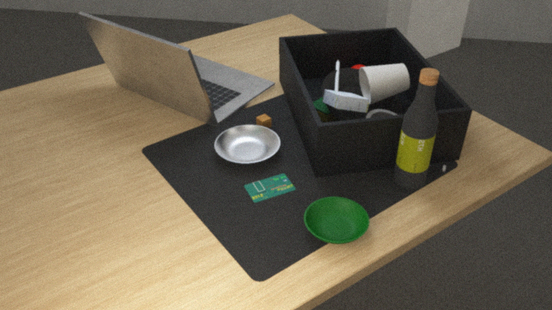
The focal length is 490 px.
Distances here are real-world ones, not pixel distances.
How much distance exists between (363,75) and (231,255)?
545mm

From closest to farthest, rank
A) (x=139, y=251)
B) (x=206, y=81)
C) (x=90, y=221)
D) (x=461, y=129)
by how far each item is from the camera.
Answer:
(x=139, y=251), (x=90, y=221), (x=461, y=129), (x=206, y=81)

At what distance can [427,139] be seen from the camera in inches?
33.84

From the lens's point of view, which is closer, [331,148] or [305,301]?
[305,301]

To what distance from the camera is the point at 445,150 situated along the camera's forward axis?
0.975 m

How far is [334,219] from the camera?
862 mm

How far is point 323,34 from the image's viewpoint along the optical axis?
1.209 metres

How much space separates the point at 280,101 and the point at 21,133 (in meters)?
0.588

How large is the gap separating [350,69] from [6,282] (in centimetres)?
81.4

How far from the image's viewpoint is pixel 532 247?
6.659 feet

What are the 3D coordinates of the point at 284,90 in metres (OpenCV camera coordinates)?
(0.021, -0.160, 1.210)

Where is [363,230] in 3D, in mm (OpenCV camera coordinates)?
(146, 125, 816)

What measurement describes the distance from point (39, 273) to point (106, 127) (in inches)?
16.20

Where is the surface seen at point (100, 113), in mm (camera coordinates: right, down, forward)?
(-411, -97, 1159)

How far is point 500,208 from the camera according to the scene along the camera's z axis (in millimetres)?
2218

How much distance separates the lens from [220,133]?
1.041 metres

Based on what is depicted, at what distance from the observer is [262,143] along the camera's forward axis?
1.045m

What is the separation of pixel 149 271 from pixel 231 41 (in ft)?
2.857

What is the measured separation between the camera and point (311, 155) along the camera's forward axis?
977 millimetres

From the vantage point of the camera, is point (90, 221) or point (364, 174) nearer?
point (90, 221)

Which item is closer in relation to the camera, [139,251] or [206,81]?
[139,251]

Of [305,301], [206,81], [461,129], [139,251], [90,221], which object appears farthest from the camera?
[206,81]

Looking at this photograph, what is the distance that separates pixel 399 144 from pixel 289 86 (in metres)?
0.328
